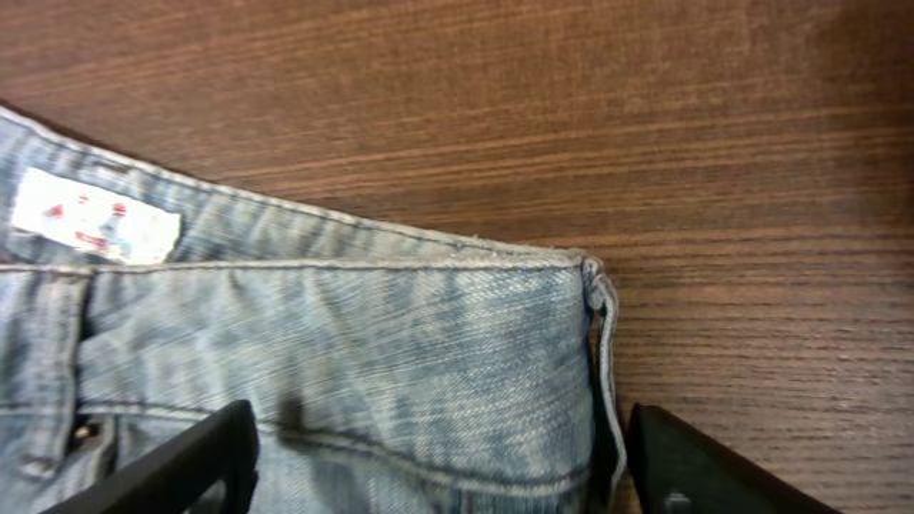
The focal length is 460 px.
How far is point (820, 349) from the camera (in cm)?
9.9
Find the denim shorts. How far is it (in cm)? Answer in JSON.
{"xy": [392, 334], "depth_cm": 9.7}
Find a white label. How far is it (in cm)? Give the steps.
Pixel: (112, 227)
Edges: (85, 252), (106, 190)
Size in the image = sqrt((106 - 85)**2 + (252 - 190)**2) = 65 px
True size ~ 1.8 cm
Distance from the camera = focal length * true size / size in the image = 460 * 1.8 / 65 = 12.7 cm
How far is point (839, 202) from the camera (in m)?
0.103
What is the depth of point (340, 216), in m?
0.121
